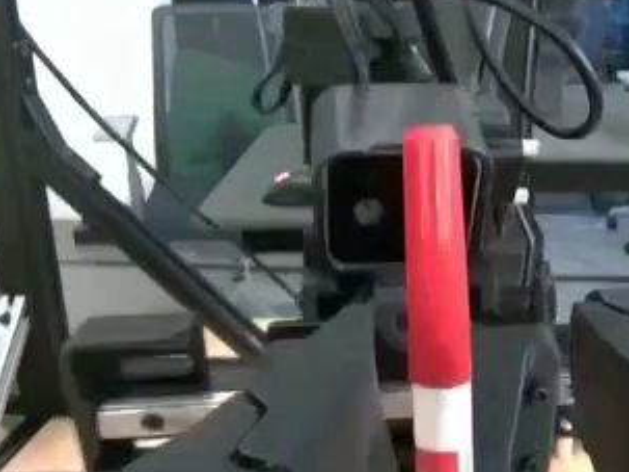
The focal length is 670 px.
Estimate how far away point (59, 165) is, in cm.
47.6
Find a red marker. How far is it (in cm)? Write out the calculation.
Position in the image: (447, 306)
Opposite edges: (409, 359), (469, 356)
Size in pixels = √((469 - 409)² + (359 - 356)²) = 60 px
Actual size ≈ 1.1 cm
Distance = focal length · actual size / size in pixels = 670 · 1.1 / 60 = 12.3 cm
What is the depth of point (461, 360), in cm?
12.2
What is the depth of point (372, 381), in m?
0.097
